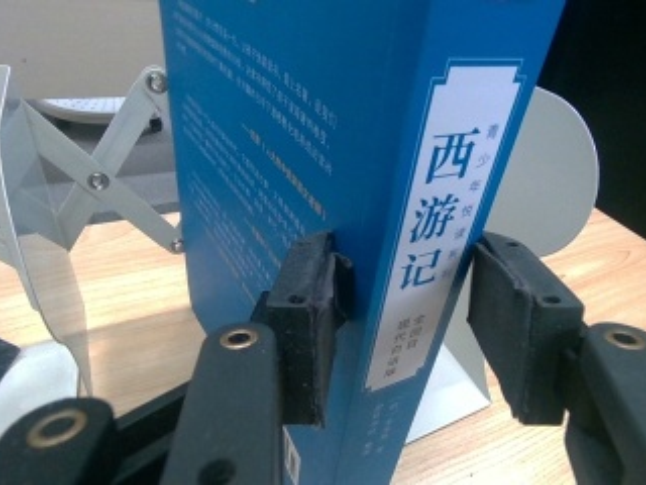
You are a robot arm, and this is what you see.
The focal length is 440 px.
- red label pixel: not in view
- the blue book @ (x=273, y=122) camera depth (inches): 4
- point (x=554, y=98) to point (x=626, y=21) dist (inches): 48
